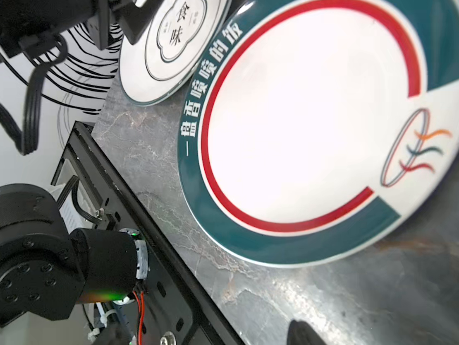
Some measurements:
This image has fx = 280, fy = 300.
Q: By how much, and which way, is the teal-and-red-rimmed plate at column 329, row 101 off to the side of the gripper? No need to be exact.
A: 8 cm right
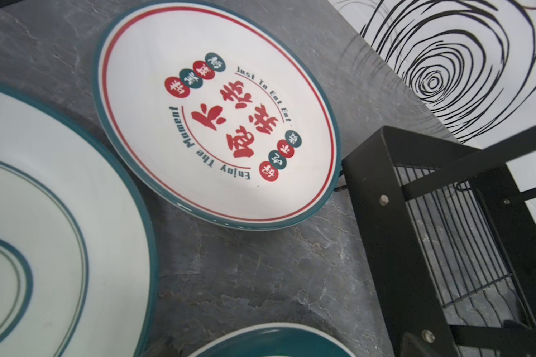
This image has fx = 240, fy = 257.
Q: By how much, and which way, is the teal-and-red-rimmed plate at column 215, row 109 off to the side of the gripper? No need to be exact.
A: 7 cm left
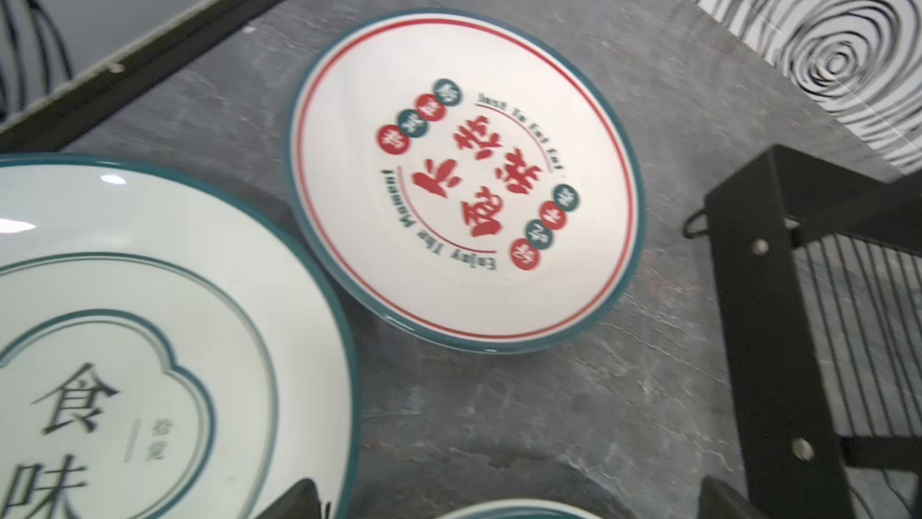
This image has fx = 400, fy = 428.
Q: By how much, and which way, is the teal-and-red-rimmed plate at column 464, row 174 off to the side of the gripper? No need to be exact.
A: 3 cm left
